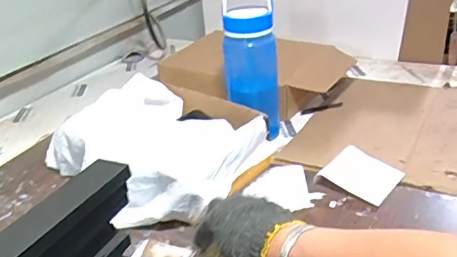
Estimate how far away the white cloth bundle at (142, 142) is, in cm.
85.4
